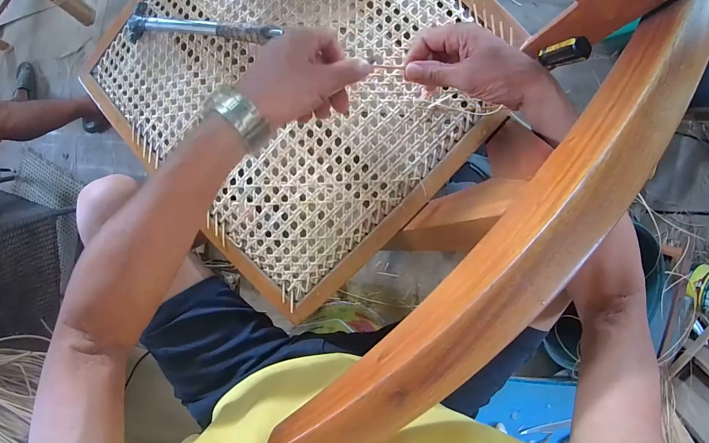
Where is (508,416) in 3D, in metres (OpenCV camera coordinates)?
(0.309, 0.392, 0.620)

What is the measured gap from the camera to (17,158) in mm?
884

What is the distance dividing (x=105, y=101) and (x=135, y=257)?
33.0cm

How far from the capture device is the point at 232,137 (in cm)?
26.3

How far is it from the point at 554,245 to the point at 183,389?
484 mm

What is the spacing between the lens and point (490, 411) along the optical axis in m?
0.619

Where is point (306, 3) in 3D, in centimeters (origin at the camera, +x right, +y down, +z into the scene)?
(-5.6, -26.6, 39.5)

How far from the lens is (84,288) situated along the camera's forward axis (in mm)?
217

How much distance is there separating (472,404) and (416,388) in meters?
0.331

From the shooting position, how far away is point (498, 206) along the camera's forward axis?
0.811 feet

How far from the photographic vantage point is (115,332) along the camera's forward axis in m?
0.237

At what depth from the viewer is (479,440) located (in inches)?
9.63

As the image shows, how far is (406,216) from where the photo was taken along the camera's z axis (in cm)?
43.3

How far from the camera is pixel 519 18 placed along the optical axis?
80.4cm

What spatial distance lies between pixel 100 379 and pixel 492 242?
0.285 metres

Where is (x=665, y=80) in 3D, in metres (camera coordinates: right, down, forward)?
(0.196, -0.079, 0.156)
